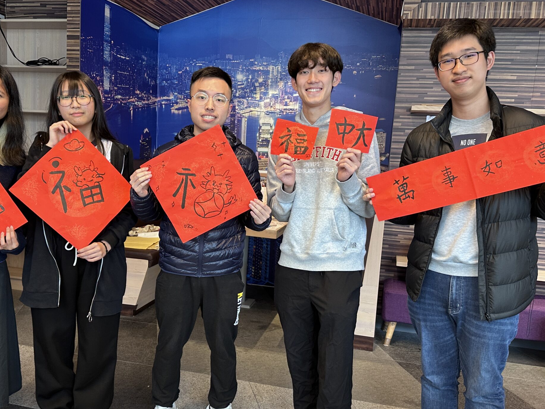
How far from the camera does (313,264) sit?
5.40 ft

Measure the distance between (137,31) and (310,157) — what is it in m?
3.05

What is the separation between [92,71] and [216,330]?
243 cm

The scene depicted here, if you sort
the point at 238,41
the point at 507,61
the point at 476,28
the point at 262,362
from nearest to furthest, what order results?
1. the point at 476,28
2. the point at 262,362
3. the point at 507,61
4. the point at 238,41

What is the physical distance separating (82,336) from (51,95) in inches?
36.7

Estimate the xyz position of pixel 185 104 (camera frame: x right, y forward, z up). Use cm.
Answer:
(-85, 456, 96)

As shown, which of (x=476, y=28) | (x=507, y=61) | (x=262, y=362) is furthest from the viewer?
(x=507, y=61)

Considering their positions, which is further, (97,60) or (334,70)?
(97,60)

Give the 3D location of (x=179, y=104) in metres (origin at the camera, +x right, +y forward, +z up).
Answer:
(-0.90, 4.57, 0.97)

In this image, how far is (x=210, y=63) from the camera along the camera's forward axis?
445cm

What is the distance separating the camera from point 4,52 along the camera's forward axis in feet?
13.3

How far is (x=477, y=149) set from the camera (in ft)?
5.00

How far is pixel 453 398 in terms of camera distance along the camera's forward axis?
173cm

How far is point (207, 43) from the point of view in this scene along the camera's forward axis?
440cm

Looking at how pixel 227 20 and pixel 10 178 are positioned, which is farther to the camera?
pixel 227 20

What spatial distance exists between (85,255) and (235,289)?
587mm

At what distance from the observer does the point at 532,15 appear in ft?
10.2

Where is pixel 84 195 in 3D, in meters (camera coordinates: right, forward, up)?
(-0.69, 1.69, 0.03)

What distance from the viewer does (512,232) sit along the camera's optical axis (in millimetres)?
1528

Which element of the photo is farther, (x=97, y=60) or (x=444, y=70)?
(x=97, y=60)

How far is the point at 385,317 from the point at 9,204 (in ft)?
8.32

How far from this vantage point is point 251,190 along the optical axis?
1.70 meters

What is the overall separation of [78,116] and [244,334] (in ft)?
6.71
